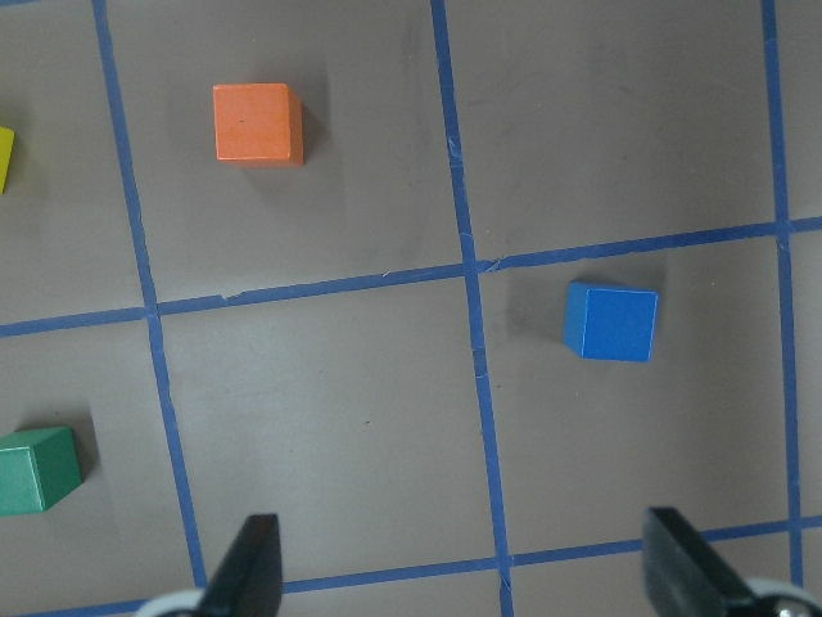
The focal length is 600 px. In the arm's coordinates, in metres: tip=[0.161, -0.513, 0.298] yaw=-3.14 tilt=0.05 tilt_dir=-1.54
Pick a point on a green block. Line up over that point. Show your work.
Green block: at (39, 459)
Where the gripper would land: (431, 360)
Error right in the image ≈ -0.281 m
Error up in the image ≈ -0.061 m
Image right, in the arm's axes = (cos(yaw), sin(yaw)) = (cos(-3.14), sin(-3.14)) = (-1.000, -0.002)
Image up, in the arm's axes = (-sin(yaw), cos(yaw)) = (0.002, -1.000)
Move = error right · image right + error up · image up = -0.281 · (-1.000, -0.002) + (-0.061) · (0.002, -1.000) = (0.281, 0.062) m
New position = tip + move = (0.161, -0.513) + (0.281, 0.062) = (0.442, -0.451) m
Distance to move = √(0.281² + 0.062²) = 0.288 m
Already lined up (within 0.02 m)? 0.288 ≥ 0.02, so no
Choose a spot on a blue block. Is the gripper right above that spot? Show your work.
Blue block: at (609, 320)
Where the gripper would land: (431, 360)
Error right in the image ≈ 0.119 m
Error up in the image ≈ 0.033 m
Image right, in the arm's axes = (cos(yaw), sin(yaw)) = (cos(-3.14), sin(-3.14)) = (-1.000, -0.002)
Image up, in the arm's axes = (-sin(yaw), cos(yaw)) = (0.002, -1.000)
Move = error right · image right + error up · image up = 0.119 · (-1.000, -0.002) + 0.033 · (0.002, -1.000) = (-0.119, -0.033) m
New position = tip + move = (0.161, -0.513) + (-0.119, -0.033) = (0.042, -0.546) m
Distance to move = √((-0.119)² + (-0.033)²) = 0.123 m
Lined up (within 0.02 m)? 0.123 ≥ 0.02, so no
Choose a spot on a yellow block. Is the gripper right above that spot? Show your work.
Yellow block: at (7, 135)
Where the gripper would land: (431, 360)
Error right in the image ≈ -0.302 m
Error up in the image ≈ 0.171 m
Image right, in the arm's axes = (cos(yaw), sin(yaw)) = (cos(-3.14), sin(-3.14)) = (-1.000, -0.002)
Image up, in the arm's axes = (-sin(yaw), cos(yaw)) = (0.002, -1.000)
Move = error right · image right + error up · image up = -0.302 · (-1.000, -0.002) + 0.171 · (0.002, -1.000) = (0.302, -0.170) m
New position = tip + move = (0.161, -0.513) + (0.302, -0.170) = (0.463, -0.683) m
Distance to move = √(0.302² + (-0.170)²) = 0.347 m
Lined up (within 0.02 m)? 0.347 ≥ 0.02, so no
